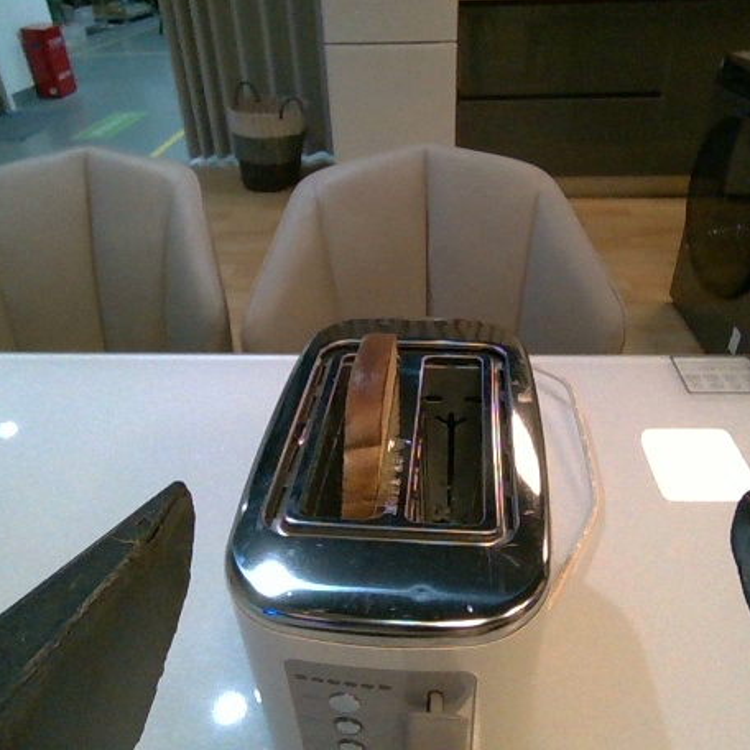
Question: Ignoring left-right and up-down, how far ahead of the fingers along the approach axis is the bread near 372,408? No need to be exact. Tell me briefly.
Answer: About 20 centimeters, forward only.

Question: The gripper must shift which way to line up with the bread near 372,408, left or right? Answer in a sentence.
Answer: That's left.

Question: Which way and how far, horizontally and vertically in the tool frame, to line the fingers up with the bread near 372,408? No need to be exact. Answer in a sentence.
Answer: You'd move 3 centimeters left and 11 centimeters down.

